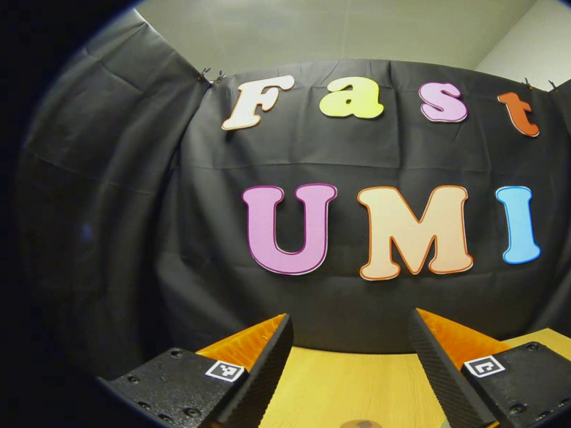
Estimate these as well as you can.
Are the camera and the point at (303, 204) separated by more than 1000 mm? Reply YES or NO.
NO

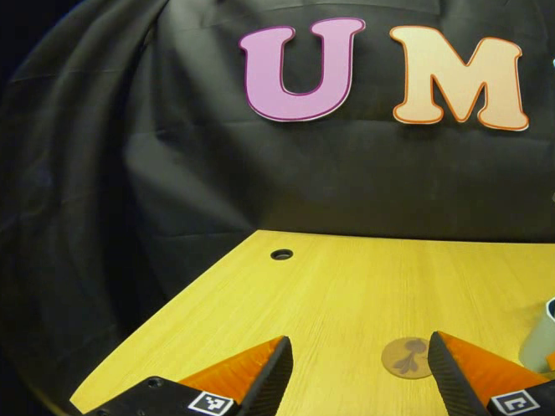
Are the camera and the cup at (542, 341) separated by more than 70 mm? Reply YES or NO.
YES

